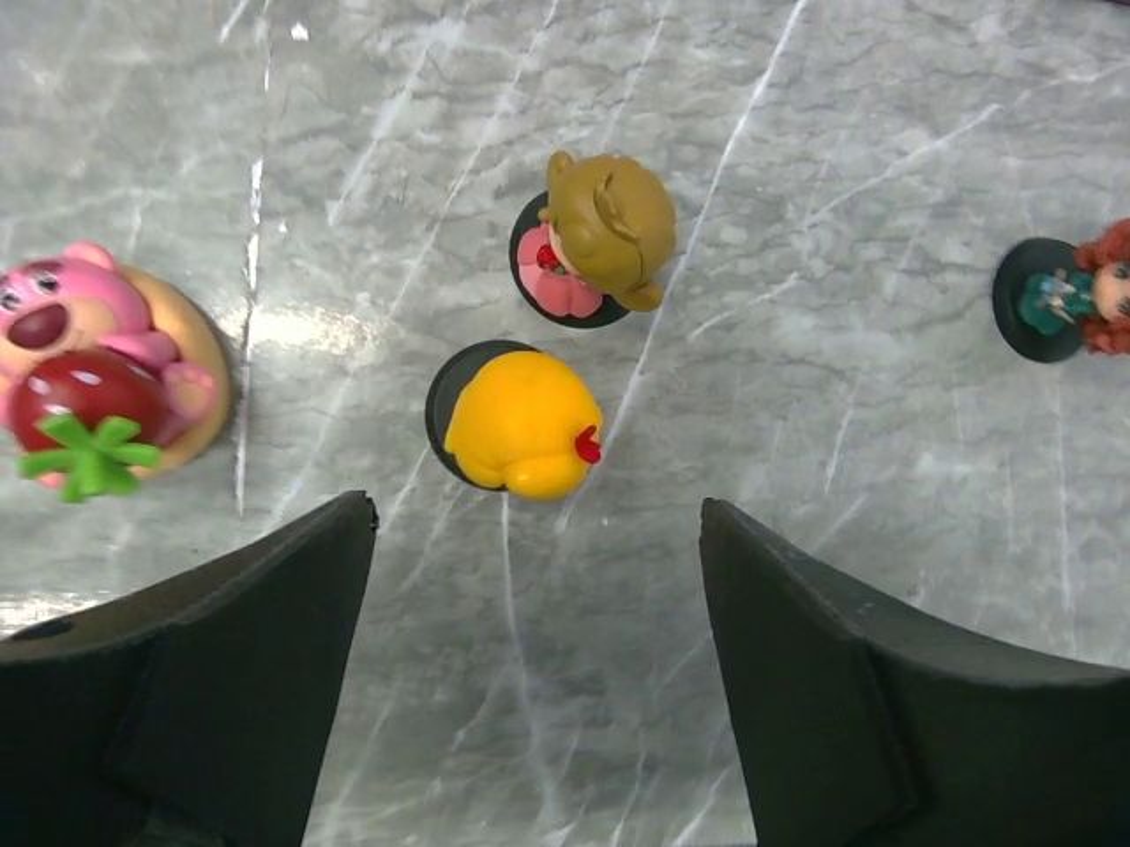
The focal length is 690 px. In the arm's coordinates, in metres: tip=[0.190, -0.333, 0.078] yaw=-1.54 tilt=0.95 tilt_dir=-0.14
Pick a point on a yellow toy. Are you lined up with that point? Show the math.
Yellow toy: pixel (516, 422)
Spot straight below the gripper: (495, 494)
Error right in the image ≈ -0.002 m
Error up in the image ≈ 0.019 m
Image right, in the arm's axes = (cos(yaw), sin(yaw)) = (cos(-1.54), sin(-1.54)) = (0.031, -1.000)
Image up, in the arm's axes = (-sin(yaw), cos(yaw)) = (1.000, 0.031)
Move = error right × image right + error up × image up = -0.002 × (0.031, -1.000) + 0.019 × (1.000, 0.031) = (0.019, 0.003) m
Goal = tip + move = (0.190, -0.333) + (0.019, 0.003) = (0.209, -0.330) m
Length of the move = √(0.019² + 0.003²) = 0.019 m
Lined up (within 0.02 m)? 0.019 < 0.02, so yes
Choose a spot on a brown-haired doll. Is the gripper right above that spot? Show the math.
Brown-haired doll: pixel (601, 219)
Spot straight below the gripper: (495, 494)
Error right in the image ≈ 0.017 m
Error up in the image ≈ 0.070 m
Image right, in the arm's axes = (cos(yaw), sin(yaw)) = (cos(-1.54), sin(-1.54)) = (0.031, -1.000)
Image up, in the arm's axes = (-sin(yaw), cos(yaw)) = (1.000, 0.031)
Move = error right × image right + error up × image up = 0.017 × (0.031, -1.000) + 0.070 × (1.000, 0.031) = (0.071, -0.015) m
Goal = tip + move = (0.190, -0.333) + (0.071, -0.015) = (0.261, -0.348) m
Length of the move = √(0.071² + (-0.015)²) = 0.073 m
Lined up (within 0.02 m)? 0.073 ≥ 0.02, so no
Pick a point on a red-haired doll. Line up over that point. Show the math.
Red-haired doll: pixel (1077, 300)
Spot straight below the gripper: (495, 494)
Error right in the image ≈ 0.190 m
Error up in the image ≈ 0.065 m
Image right, in the arm's axes = (cos(yaw), sin(yaw)) = (cos(-1.54), sin(-1.54)) = (0.031, -1.000)
Image up, in the arm's axes = (-sin(yaw), cos(yaw)) = (1.000, 0.031)
Move = error right × image right + error up × image up = 0.190 × (0.031, -1.000) + 0.065 × (1.000, 0.031) = (0.071, -0.188) m
Goal = tip + move = (0.190, -0.333) + (0.071, -0.188) = (0.261, -0.521) m
Length of the move = √(0.071² + (-0.188)²) = 0.201 m
Lined up before moving (within 0.02 m)? 0.201 ≥ 0.02, so no
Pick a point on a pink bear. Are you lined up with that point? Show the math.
Pink bear: pixel (89, 378)
Spot straight below the gripper: (495, 494)
Error right in the image ≈ -0.096 m
Error up in the image ≈ 0.028 m
Image right, in the arm's axes = (cos(yaw), sin(yaw)) = (cos(-1.54), sin(-1.54)) = (0.031, -1.000)
Image up, in the arm's axes = (-sin(yaw), cos(yaw)) = (1.000, 0.031)
Move = error right × image right + error up × image up = -0.096 × (0.031, -1.000) + 0.028 × (1.000, 0.031) = (0.025, 0.097) m
Goal = tip + move = (0.190, -0.333) + (0.025, 0.097) = (0.215, -0.236) m
Length of the move = √(0.025² + 0.097²) = 0.100 m
Lined up (within 0.02 m)? 0.100 ≥ 0.02, so no
